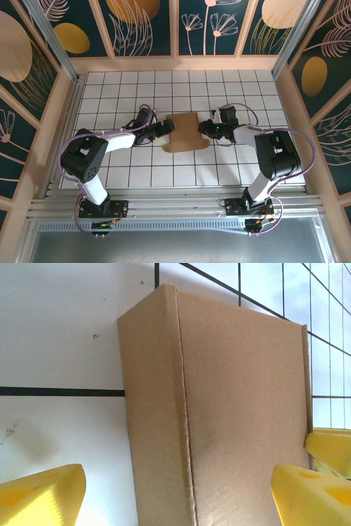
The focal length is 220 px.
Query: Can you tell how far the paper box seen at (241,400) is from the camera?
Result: About 0.126 m
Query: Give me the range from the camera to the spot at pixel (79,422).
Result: About 0.114 m
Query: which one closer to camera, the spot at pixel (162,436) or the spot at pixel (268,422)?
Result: The spot at pixel (162,436)
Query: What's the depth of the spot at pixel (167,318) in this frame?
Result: About 0.094 m
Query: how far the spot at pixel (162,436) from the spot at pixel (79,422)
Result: About 0.045 m
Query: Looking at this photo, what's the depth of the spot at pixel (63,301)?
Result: About 0.110 m
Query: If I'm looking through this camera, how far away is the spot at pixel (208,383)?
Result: About 0.108 m
